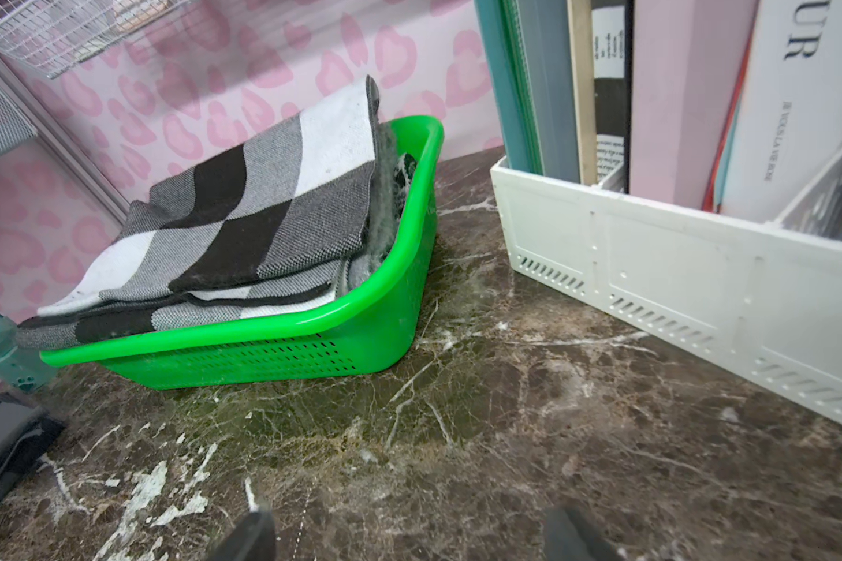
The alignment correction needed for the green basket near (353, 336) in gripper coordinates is 3.7 cm to the left and 4.2 cm down.
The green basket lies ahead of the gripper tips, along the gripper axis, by 16.5 cm.
